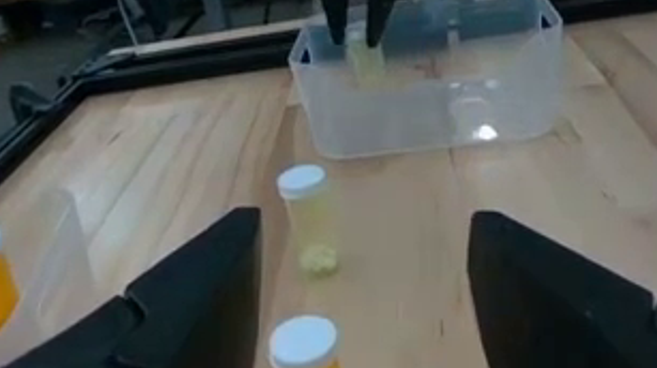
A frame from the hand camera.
**How far away does point (313,108) sit from the point where this was shot? Use cm.**
51

**How far away does point (294,360) sit from the point where this was shot? Use cm.**
26

**How far away does point (90,11) sit from the point where this was shot? Use cm.**
371

**How far away does point (189,103) sit from the point where this was shot? Use cm.**
70

